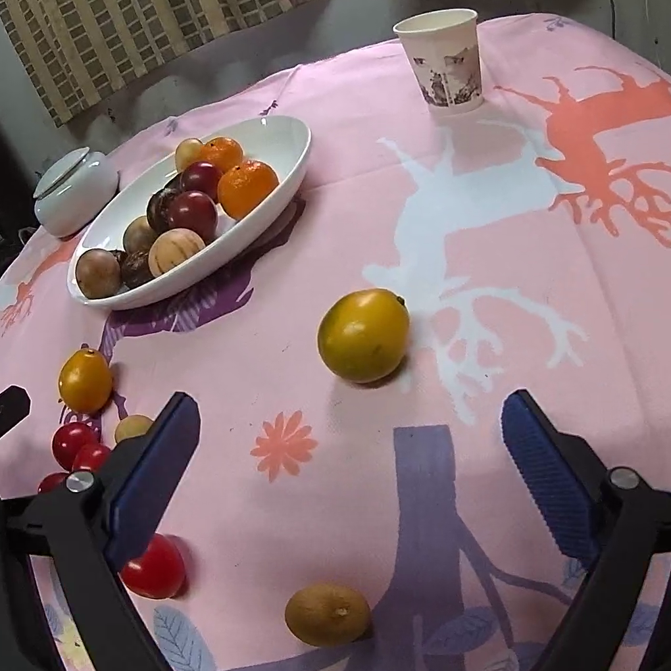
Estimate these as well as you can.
(1) Does the yellow-green round fruit located at 364,332 stretch wider than 2 centimetres?
(A) No
(B) Yes
Solution: B
(2) What's the 3D distance the brown round fruit located at 323,614 to the yellow-green round fruit located at 364,332?
(A) 5.7 centimetres
(B) 10.8 centimetres
Solution: B
(3) For the white plate located at 276,139 and the yellow-green round fruit located at 364,332, which is farther from the camera?
(A) the white plate
(B) the yellow-green round fruit
Solution: A
